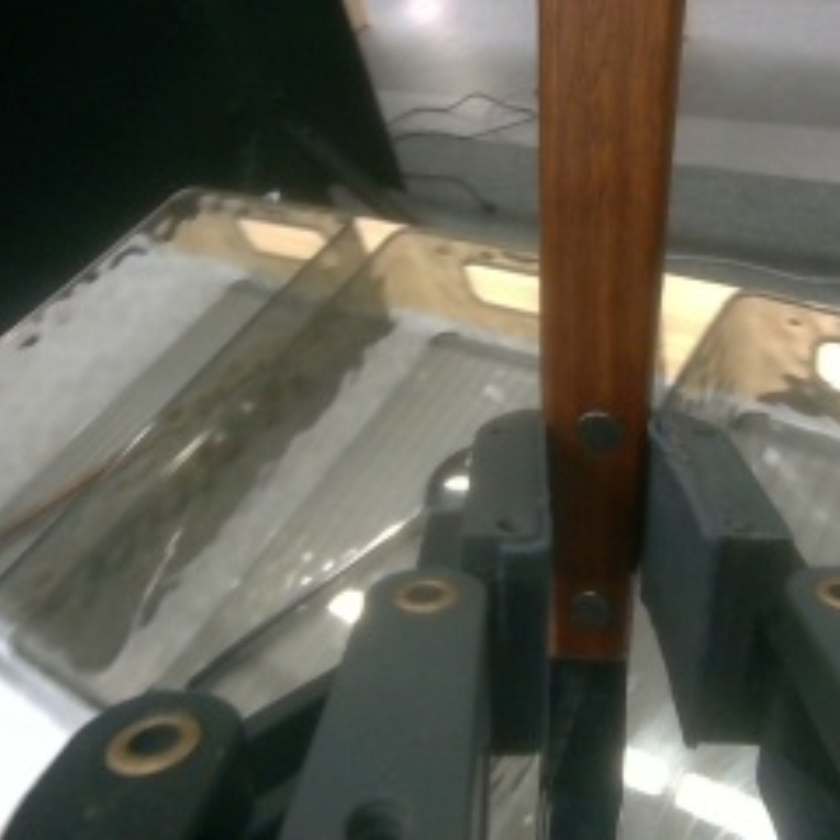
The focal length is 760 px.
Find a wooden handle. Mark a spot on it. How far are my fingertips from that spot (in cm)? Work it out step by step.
Where the fingertips would meet: at (587, 464), depth ≈ 11.2 cm
Wooden handle: at (607, 40), depth ≈ 7.1 cm
Forward = object depth − fingertip depth = 7.1 − 11.2 = -4.1 cm
Right of the fingertips ≈ -0.1 cm
Down from the fingertips ≈ -4.2 cm
Distance = √(forward² + right² + down²) = √((-4.1)² + (-0.1)² + (-4.2)²) = 5.9 cm
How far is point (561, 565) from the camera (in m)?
0.093
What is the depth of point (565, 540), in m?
0.092
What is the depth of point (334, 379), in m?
0.401
